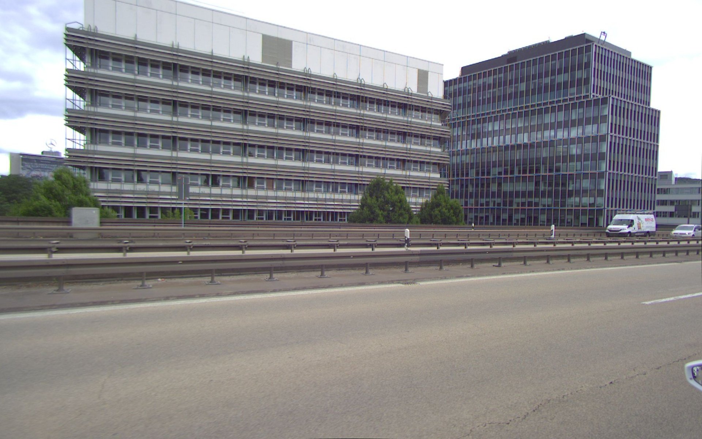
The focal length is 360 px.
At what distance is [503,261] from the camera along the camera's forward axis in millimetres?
12862

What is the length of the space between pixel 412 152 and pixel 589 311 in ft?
177

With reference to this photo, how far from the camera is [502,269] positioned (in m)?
11.2

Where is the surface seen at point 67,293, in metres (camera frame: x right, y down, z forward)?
(-5.21, 1.25, 6.54)

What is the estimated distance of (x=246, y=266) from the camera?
352 inches

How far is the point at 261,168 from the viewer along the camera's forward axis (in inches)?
1923

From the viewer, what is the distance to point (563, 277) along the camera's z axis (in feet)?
33.2

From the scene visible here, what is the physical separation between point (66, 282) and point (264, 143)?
147 ft

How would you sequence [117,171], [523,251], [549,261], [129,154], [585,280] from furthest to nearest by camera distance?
[117,171] → [129,154] → [549,261] → [523,251] → [585,280]

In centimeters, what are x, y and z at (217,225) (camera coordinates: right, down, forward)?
(-857, 18, 2264)

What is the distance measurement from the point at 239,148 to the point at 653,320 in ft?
160

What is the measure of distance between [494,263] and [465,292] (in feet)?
16.1

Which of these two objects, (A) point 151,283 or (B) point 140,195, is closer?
(A) point 151,283

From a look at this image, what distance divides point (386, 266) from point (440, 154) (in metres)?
53.7

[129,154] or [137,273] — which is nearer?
[137,273]

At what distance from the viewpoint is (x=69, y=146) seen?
4009cm

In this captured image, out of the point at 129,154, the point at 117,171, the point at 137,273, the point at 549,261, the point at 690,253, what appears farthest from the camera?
the point at 117,171

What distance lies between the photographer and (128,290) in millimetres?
6966

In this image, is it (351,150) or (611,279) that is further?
(351,150)

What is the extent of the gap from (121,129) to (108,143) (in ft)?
7.35

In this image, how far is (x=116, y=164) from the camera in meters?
42.0

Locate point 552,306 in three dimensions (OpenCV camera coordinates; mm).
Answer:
(3637, 1475, 6577)

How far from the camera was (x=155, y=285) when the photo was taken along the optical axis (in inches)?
293
